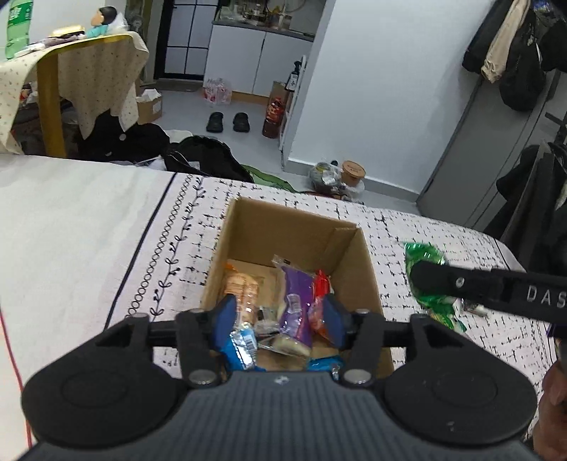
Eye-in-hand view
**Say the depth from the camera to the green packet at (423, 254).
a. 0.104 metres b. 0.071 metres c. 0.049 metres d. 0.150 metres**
d

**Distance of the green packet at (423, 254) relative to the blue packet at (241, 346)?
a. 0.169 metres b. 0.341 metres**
a

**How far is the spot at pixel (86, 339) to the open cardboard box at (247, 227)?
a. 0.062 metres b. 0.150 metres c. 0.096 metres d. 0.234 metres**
d

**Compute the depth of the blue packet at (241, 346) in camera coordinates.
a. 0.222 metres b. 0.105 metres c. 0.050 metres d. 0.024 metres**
a

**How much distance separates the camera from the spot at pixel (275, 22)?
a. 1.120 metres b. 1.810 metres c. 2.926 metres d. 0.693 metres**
b

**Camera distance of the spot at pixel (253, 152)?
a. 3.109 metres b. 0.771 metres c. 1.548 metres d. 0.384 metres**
c

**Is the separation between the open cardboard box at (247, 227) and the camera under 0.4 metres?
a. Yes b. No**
a

